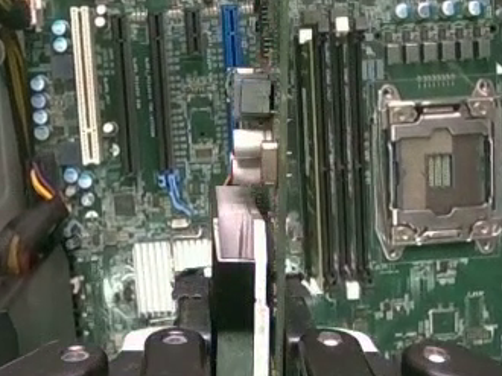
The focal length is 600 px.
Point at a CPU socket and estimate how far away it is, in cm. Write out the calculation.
Location: (438, 146)
Opposite edges: (437, 101), (441, 242)
Span in pixels = √((441 - 437)² + (242 - 101)²) = 141 px
Actual span ≈ 8.2 cm
Depth = focal length · actual span / span in pixels = 600 · 8.2 / 141 = 34.9 cm
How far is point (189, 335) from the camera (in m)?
0.110
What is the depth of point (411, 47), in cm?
33.2
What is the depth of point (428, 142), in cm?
33.9
